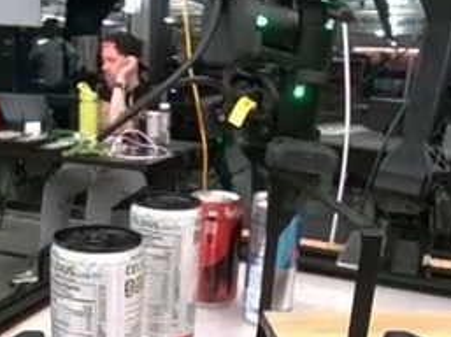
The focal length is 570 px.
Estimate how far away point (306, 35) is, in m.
0.483
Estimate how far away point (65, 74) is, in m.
3.634
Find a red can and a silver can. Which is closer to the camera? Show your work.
Red can: at (220, 230), depth ≈ 61.6 cm
Silver can: at (165, 220), depth ≈ 43.2 cm
Depths: 43.2 < 61.6
Closer to the camera: silver can
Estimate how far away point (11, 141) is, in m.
2.349
